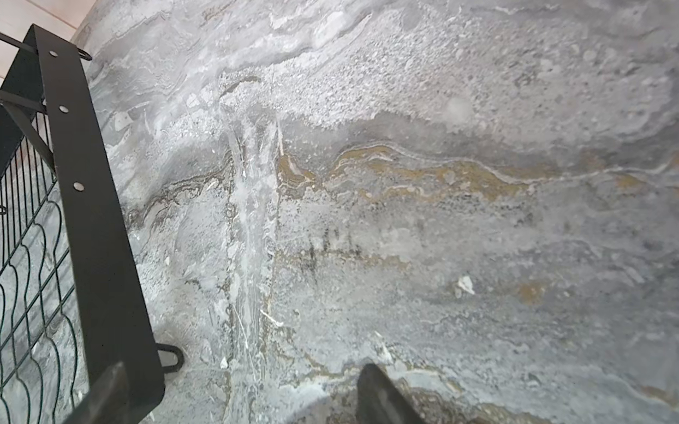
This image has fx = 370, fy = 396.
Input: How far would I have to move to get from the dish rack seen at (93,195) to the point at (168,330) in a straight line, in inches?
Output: 4.4
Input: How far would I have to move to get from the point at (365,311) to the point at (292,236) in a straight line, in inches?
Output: 2.2
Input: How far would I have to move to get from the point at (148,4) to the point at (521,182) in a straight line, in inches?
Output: 14.4
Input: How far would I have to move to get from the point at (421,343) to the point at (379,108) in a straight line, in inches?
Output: 4.2
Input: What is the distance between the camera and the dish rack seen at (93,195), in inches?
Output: 9.6
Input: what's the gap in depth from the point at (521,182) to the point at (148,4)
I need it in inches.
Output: 6.4
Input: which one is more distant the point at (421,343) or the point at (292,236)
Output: point at (292,236)
